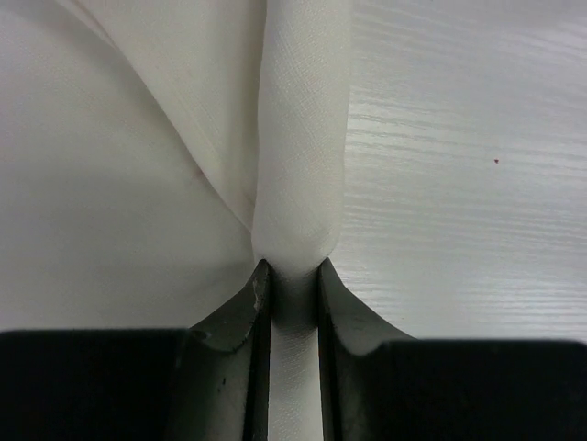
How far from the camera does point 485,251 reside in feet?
0.578

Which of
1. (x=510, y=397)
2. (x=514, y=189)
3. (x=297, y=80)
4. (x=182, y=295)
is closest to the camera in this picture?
(x=510, y=397)

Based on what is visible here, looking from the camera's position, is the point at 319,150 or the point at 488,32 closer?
the point at 319,150

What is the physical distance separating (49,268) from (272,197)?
94 mm

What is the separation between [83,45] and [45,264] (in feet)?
0.281

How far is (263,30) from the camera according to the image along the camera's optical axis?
0.141 meters

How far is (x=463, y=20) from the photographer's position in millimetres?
160

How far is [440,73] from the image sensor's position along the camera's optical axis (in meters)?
0.161

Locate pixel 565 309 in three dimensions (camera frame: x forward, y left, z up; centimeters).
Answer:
(18.9, -14.2, -4.6)

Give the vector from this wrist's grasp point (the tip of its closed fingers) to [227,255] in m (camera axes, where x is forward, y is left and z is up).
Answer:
(0.004, 0.028, 0.004)

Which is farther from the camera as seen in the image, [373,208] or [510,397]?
[373,208]

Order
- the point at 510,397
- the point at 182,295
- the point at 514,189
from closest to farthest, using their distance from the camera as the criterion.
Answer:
the point at 510,397
the point at 182,295
the point at 514,189

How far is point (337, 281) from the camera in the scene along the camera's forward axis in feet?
0.390

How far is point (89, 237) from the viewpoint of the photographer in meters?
0.143

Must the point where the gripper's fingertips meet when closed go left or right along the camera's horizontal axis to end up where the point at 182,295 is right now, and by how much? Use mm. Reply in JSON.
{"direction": "left", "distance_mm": 47}

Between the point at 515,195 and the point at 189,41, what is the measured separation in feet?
0.538

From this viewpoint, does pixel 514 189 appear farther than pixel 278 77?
Yes

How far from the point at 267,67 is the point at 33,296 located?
0.128 m

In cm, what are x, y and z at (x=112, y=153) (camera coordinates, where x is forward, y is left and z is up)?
(14.0, 7.3, 2.7)

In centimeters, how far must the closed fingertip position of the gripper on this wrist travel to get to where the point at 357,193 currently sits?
4.3

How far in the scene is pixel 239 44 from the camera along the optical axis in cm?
14.1

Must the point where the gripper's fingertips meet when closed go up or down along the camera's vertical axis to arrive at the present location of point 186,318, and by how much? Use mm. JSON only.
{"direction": "down", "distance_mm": 23}

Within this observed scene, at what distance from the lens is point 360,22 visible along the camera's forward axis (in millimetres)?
152

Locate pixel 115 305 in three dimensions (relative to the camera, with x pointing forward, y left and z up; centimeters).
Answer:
(14.8, 7.6, -3.4)

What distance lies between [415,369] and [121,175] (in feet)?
0.459

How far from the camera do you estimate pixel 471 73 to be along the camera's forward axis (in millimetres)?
164

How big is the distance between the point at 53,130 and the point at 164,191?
4.7 cm
